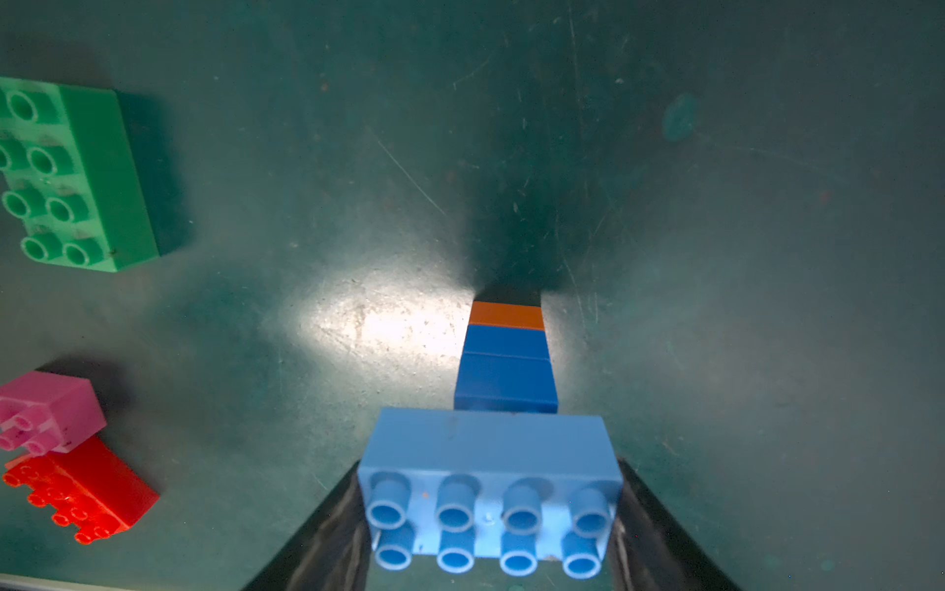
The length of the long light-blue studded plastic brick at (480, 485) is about 61 mm.
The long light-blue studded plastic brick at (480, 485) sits 78 mm from the camera.
